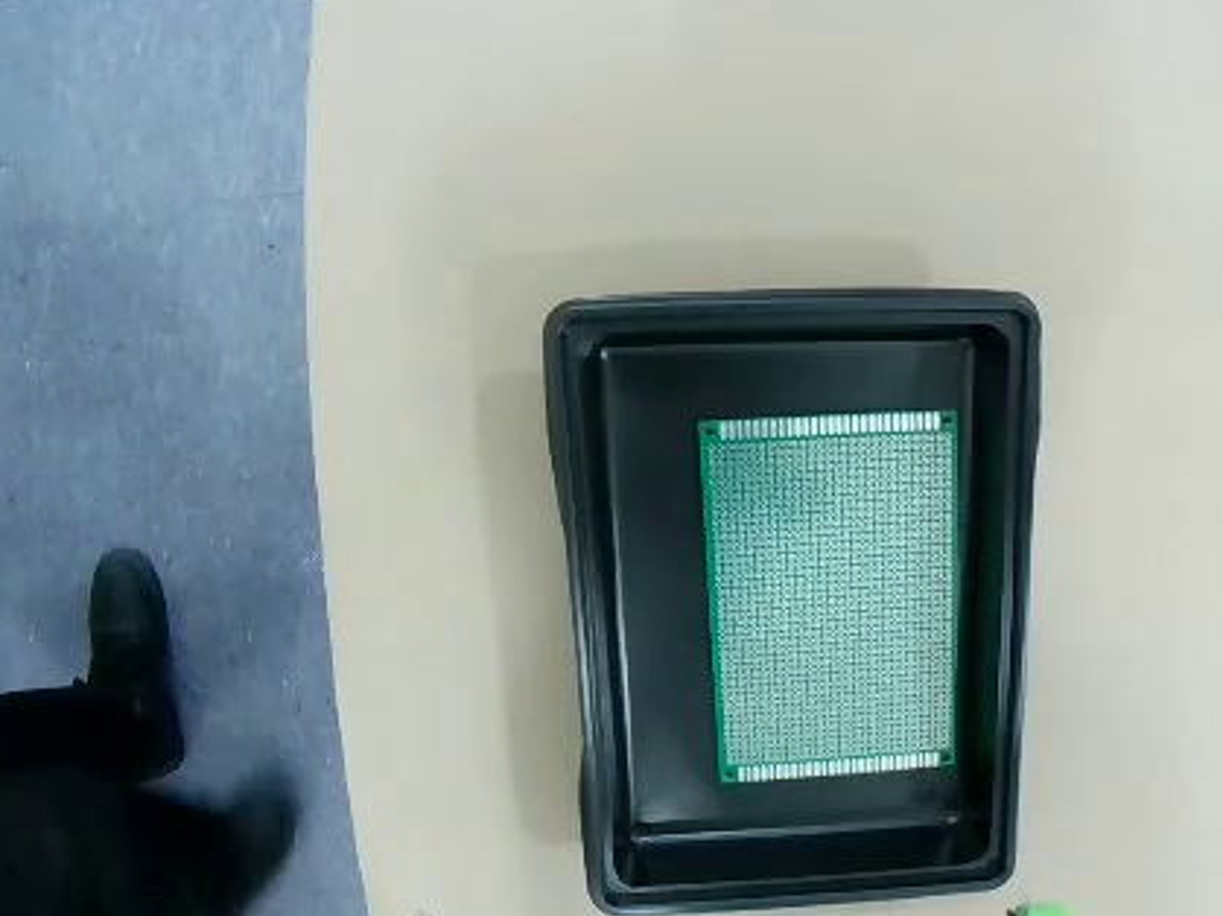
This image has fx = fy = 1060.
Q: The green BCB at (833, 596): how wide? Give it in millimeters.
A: Close to 79 millimeters.
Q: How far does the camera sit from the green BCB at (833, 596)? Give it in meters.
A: I'd say 0.330 meters.
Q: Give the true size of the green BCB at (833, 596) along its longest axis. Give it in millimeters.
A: I make the green BCB at (833, 596) about 118 millimeters.
